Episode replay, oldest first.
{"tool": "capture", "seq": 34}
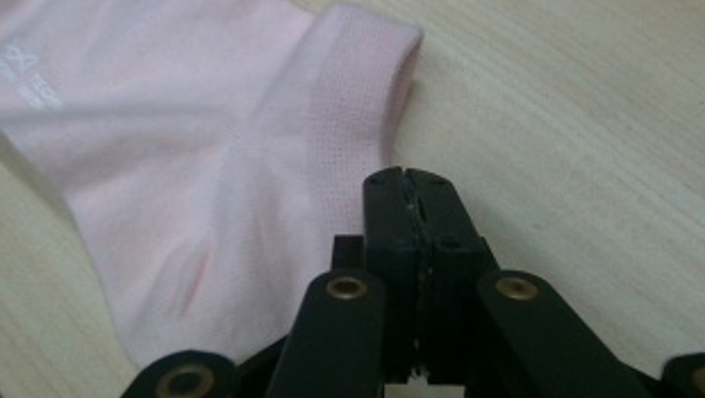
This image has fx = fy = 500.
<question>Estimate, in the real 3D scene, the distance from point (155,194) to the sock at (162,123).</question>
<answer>about 0.7in</answer>
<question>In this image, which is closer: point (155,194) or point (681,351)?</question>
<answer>point (681,351)</answer>
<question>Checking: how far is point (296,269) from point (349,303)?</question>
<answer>about 1.3in</answer>
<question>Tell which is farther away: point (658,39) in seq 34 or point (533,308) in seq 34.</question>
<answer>point (658,39) in seq 34</answer>
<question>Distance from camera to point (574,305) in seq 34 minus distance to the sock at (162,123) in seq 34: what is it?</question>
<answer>about -0.8in</answer>
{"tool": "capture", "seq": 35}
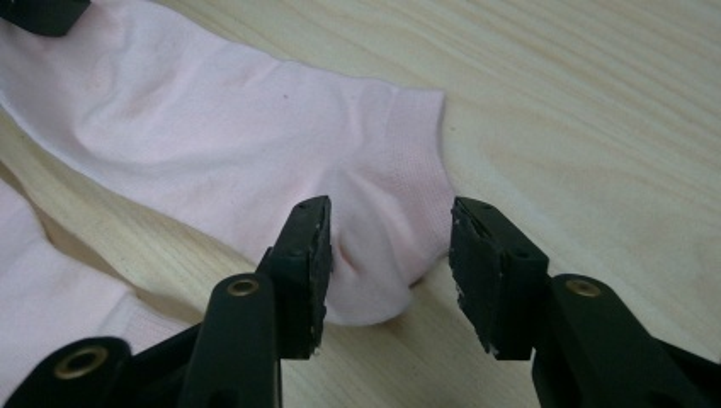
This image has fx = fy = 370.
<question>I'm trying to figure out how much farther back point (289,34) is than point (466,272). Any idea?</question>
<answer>about 2.8in</answer>
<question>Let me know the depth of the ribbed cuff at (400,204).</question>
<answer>about 4.7in</answer>
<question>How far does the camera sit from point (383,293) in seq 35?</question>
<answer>about 4.9in</answer>
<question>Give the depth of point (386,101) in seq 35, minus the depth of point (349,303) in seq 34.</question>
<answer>3.1in</answer>
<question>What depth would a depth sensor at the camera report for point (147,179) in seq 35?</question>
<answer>about 4.7in</answer>
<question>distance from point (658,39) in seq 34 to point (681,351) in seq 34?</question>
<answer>about 3.0in</answer>
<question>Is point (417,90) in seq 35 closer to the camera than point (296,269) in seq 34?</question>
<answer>no</answer>
